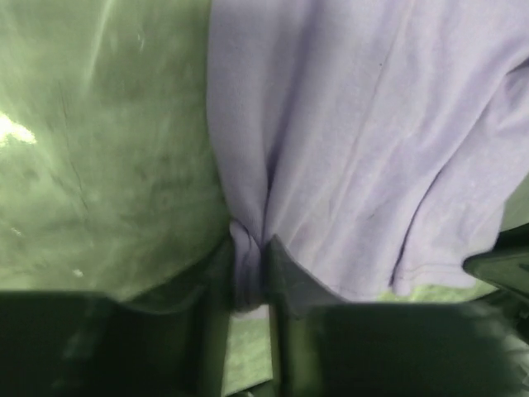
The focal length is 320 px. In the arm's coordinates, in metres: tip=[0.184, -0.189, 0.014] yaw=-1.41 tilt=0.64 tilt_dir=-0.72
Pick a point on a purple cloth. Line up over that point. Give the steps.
Purple cloth: pixel (368, 119)
Where the gripper would land: (250, 239)
Gap right in the image ≈ 0.066 m
Gap up in the image ≈ 0.047 m
Image right, in the arm's axes = (cos(yaw), sin(yaw)) = (cos(-1.41), sin(-1.41)) = (0.160, -0.987)
Image up, in the arm's axes = (-sin(yaw), cos(yaw)) = (0.987, 0.160)
Move = gap right · image right + gap up · image up = 0.066 · (0.160, -0.987) + 0.047 · (0.987, 0.160) = (0.057, -0.058) m
New position = tip + move = (0.184, -0.189) + (0.057, -0.058) = (0.241, -0.247) m
Length of the move = √(0.057² + (-0.058)²) = 0.081 m
Lined up before moving (within 0.02 m)? 0.081 ≥ 0.02, so no
